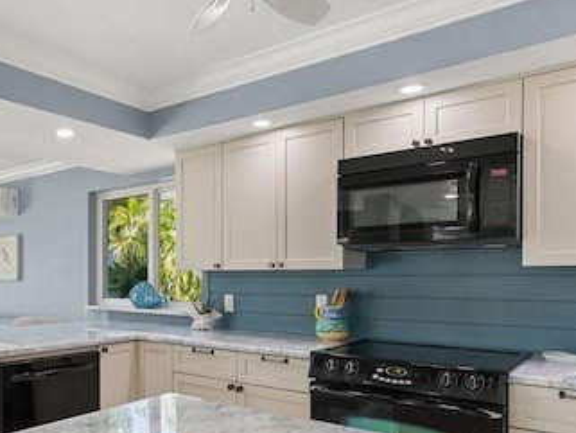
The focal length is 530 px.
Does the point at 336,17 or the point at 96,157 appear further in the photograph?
the point at 96,157

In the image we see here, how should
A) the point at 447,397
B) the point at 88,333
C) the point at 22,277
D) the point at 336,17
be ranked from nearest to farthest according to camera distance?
1. the point at 447,397
2. the point at 336,17
3. the point at 88,333
4. the point at 22,277

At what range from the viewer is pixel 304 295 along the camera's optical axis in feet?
11.2

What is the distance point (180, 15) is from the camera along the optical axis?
8.28 feet

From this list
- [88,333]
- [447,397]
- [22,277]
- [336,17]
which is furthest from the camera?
[22,277]

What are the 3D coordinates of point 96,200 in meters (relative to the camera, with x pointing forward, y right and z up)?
(4.63, -1.75, 0.15)

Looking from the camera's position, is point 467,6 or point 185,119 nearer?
point 467,6

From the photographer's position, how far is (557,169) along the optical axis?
2.50m

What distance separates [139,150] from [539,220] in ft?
7.97

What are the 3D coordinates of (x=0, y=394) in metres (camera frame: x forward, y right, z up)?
(2.45, -1.48, -0.91)

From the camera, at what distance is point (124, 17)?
97.7 inches

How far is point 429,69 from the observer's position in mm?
2527

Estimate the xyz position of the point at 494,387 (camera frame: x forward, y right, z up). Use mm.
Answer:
(2170, 789, -677)

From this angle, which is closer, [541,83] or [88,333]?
[541,83]

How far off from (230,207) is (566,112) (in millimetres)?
1792

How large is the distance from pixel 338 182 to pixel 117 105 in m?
1.44

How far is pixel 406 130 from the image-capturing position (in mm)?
2835

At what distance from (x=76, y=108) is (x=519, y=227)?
92.6 inches

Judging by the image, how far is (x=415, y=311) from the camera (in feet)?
9.96

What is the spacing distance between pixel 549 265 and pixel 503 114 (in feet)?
2.28

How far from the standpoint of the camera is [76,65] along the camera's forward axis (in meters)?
2.94

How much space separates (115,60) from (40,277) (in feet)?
9.45

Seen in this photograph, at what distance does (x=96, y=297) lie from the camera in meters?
4.48
